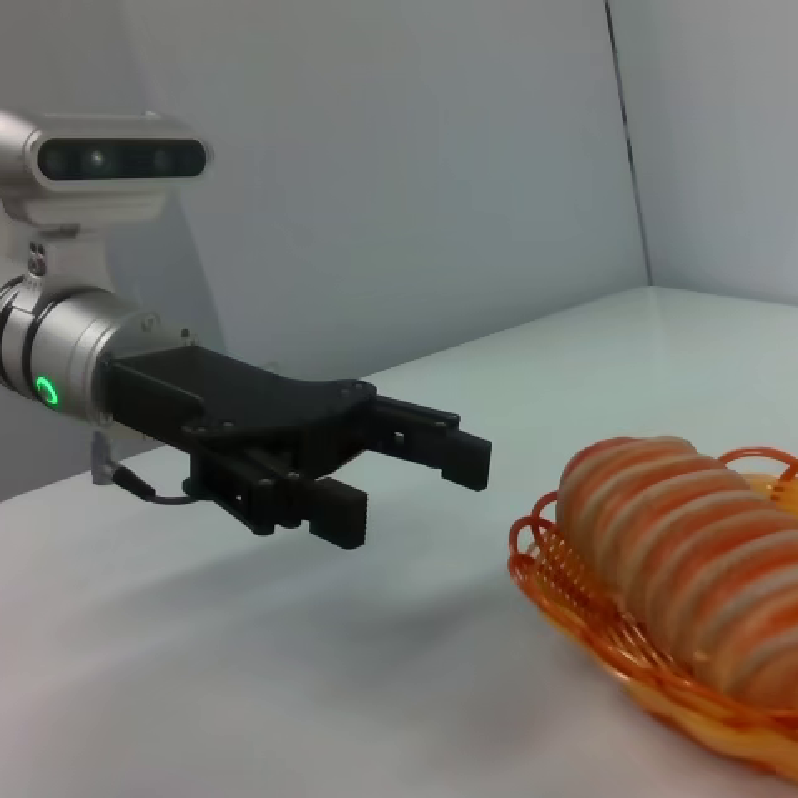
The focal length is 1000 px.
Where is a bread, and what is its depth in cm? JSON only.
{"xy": [753, 602], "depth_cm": 32.1}
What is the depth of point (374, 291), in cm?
90.8
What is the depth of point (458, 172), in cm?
90.0
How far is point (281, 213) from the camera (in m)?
0.86
